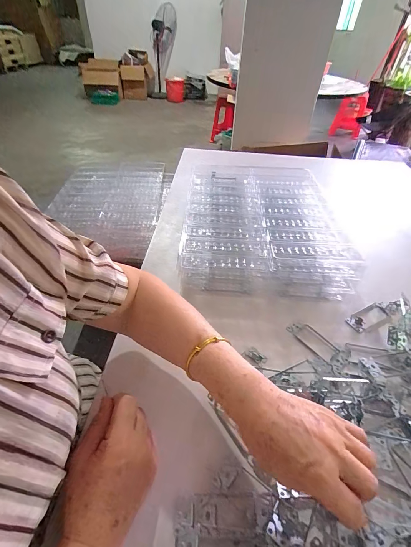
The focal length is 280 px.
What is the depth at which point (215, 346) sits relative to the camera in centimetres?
33.0

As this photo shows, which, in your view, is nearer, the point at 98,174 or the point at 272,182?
the point at 272,182

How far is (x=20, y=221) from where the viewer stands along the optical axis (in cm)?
25.3

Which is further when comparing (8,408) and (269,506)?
(269,506)

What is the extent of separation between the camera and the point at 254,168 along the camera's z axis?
786 millimetres

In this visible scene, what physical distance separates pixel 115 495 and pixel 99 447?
1.84 inches

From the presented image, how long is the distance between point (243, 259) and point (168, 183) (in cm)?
68.8

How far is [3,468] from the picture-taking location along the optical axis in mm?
211

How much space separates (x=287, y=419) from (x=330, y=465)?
1.92 inches

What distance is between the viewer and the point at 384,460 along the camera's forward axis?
0.33m

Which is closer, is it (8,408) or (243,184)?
(8,408)

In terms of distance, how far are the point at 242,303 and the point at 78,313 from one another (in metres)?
0.31

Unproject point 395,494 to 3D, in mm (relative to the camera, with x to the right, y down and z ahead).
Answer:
(224, 260, 324)

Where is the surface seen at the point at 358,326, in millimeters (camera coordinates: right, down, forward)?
(283, 98, 510)

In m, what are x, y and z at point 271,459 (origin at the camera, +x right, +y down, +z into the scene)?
(0.063, 0.177, 0.262)

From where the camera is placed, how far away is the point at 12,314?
0.24 metres

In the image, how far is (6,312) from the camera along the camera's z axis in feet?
0.77

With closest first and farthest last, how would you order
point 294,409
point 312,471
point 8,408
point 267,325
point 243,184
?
1. point 8,408
2. point 312,471
3. point 294,409
4. point 267,325
5. point 243,184

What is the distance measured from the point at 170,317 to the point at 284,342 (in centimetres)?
23.3

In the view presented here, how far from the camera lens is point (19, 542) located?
0.704 ft

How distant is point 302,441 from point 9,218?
0.34 metres

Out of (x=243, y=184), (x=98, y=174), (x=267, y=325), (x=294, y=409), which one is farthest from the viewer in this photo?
(x=98, y=174)

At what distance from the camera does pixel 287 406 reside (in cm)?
28.4
